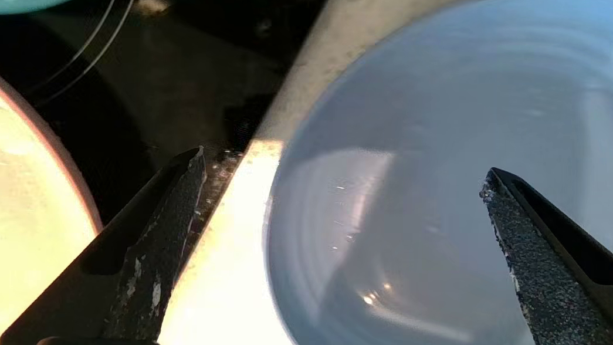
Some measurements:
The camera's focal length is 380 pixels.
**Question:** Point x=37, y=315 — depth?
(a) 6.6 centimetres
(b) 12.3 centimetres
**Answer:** a

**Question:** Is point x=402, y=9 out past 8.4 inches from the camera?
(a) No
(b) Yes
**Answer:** a

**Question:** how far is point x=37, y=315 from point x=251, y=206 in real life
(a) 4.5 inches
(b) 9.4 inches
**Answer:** a

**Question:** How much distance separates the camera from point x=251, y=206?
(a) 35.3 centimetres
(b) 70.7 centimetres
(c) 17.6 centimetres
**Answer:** c

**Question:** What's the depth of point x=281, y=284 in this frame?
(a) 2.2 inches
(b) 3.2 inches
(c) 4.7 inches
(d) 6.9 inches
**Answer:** d

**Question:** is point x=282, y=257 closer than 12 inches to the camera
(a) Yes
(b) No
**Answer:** a

